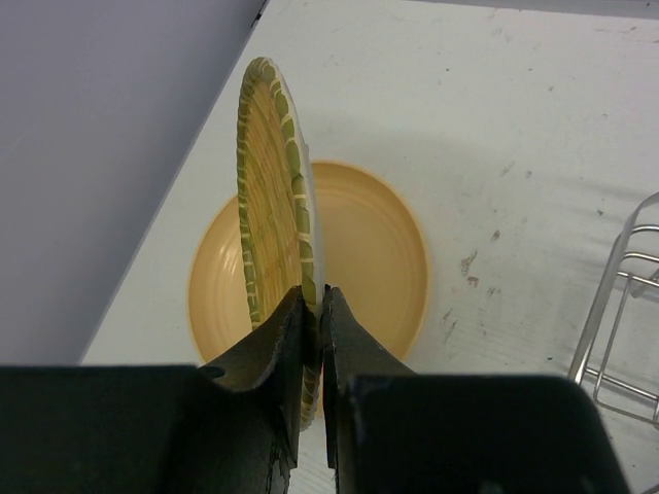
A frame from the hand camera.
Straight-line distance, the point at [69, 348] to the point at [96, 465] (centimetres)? 46.6
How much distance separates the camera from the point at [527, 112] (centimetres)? 31.6
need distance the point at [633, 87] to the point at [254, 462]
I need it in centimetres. 36.6
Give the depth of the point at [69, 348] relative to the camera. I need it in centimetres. 40.9
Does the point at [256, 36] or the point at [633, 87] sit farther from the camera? point at [256, 36]
